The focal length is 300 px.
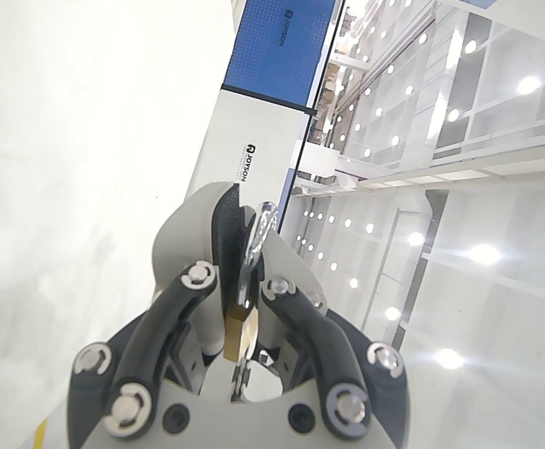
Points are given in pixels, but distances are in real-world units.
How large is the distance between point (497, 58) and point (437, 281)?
16.017ft

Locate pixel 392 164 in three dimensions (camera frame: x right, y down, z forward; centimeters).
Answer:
(309.5, -154.9, 784.3)

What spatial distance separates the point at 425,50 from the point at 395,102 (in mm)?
1324

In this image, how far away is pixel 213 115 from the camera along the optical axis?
297.1 cm

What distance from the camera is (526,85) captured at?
18.088ft

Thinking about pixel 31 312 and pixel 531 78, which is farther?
pixel 531 78

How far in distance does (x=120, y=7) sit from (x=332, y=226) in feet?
30.561

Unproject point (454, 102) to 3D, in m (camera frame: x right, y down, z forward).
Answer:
(4.078, -2.720, 6.745)

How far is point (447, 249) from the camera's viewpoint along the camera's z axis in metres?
7.270

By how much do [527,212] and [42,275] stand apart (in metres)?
8.079

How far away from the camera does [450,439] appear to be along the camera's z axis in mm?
6342

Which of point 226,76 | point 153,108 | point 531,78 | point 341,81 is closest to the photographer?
point 153,108

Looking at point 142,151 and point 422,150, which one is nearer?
point 142,151

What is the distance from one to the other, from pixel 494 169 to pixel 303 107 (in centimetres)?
545.1

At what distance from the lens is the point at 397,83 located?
7.786m

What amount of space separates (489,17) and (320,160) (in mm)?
4945

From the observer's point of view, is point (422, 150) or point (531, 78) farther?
point (422, 150)

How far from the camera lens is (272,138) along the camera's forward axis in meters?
3.014

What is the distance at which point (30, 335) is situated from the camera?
0.219 meters

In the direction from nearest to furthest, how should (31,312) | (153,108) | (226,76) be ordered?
(31,312)
(153,108)
(226,76)

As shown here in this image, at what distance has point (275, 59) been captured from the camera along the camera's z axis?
292.8 centimetres

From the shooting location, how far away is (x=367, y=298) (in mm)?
8302

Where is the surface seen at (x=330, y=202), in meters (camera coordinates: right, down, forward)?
(1.748, -0.680, 9.256)
